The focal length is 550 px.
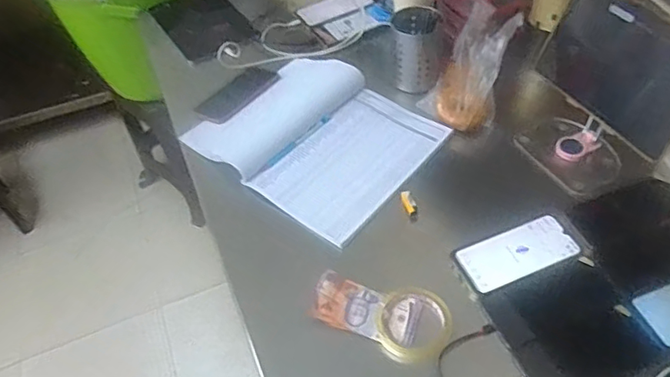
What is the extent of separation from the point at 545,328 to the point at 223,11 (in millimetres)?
917

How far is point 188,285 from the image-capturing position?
1.92 metres

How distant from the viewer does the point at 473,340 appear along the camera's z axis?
681 mm

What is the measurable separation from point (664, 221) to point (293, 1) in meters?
0.87

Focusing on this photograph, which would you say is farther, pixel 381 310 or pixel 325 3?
pixel 325 3

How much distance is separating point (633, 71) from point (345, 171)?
0.46m

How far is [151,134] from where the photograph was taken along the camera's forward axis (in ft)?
6.32

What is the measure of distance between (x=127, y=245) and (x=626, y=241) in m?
1.62

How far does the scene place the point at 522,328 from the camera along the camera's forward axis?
2.256 feet

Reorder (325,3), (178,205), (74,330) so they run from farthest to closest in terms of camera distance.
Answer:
1. (178,205)
2. (74,330)
3. (325,3)

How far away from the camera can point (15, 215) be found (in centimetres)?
172.9

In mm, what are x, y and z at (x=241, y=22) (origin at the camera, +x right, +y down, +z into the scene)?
(-201, -358, 1187)

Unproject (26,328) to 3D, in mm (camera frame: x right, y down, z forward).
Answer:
(-938, 427, 1711)

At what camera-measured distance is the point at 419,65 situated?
0.96 meters

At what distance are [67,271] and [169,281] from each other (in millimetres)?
325

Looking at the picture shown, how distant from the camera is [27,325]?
1716 millimetres

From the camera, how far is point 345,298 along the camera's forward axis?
72.2cm

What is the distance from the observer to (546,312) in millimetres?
697

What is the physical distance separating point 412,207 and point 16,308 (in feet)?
4.87

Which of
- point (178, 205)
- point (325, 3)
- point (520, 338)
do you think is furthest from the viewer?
point (178, 205)

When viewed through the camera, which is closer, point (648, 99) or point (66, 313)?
point (648, 99)

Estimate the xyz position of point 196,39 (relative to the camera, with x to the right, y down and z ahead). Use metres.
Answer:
(-0.300, -0.325, 1.204)

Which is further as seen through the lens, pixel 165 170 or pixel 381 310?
pixel 165 170
